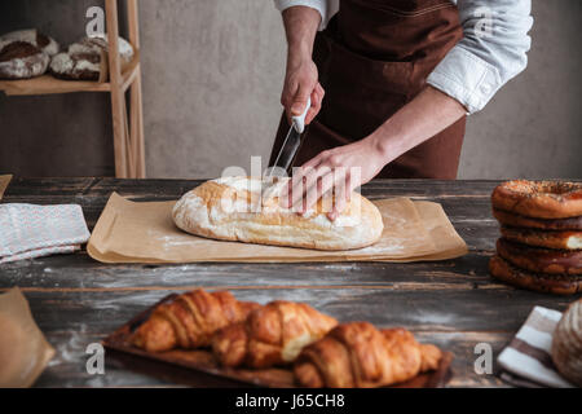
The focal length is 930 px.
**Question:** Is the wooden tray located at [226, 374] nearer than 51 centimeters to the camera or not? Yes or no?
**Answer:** no

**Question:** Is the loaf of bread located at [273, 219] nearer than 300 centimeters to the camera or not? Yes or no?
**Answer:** yes

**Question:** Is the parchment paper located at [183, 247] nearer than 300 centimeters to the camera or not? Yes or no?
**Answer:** yes

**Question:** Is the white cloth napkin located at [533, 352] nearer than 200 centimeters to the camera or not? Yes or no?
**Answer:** yes

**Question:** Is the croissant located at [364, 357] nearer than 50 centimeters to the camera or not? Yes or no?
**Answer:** no

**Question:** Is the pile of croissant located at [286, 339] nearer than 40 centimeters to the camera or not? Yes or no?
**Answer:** no

